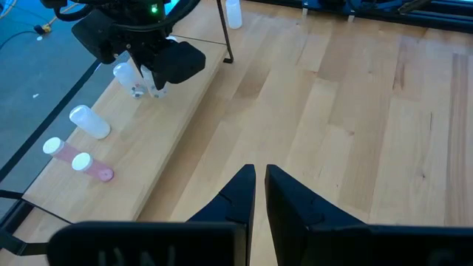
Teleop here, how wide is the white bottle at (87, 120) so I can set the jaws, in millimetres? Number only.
33
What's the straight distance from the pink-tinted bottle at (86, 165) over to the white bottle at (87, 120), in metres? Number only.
0.089
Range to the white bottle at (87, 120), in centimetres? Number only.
38.1
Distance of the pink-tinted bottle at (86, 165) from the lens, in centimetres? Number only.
32.8
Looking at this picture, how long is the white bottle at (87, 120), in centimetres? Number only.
6.5
